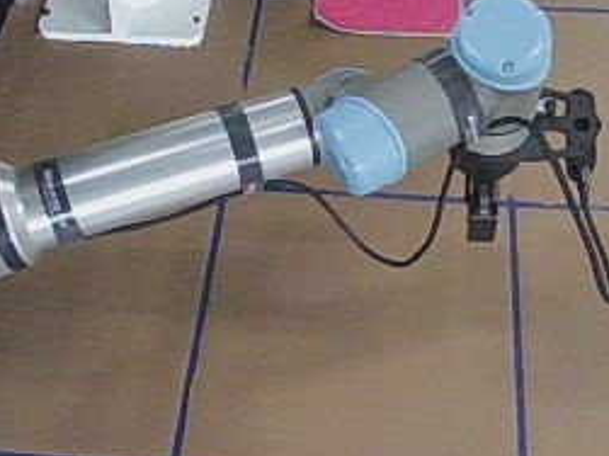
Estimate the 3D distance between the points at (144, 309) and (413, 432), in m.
0.37
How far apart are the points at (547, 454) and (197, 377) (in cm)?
42.2
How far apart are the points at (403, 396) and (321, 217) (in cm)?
28.1
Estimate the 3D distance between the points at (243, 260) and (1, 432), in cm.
35.8
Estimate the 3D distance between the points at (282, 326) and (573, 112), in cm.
48.0
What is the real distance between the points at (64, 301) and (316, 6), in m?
0.63
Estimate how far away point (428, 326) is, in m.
1.12
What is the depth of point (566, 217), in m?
1.22
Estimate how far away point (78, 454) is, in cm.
102.8
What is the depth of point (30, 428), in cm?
104.6
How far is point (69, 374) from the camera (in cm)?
108.7
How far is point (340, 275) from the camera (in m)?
1.17
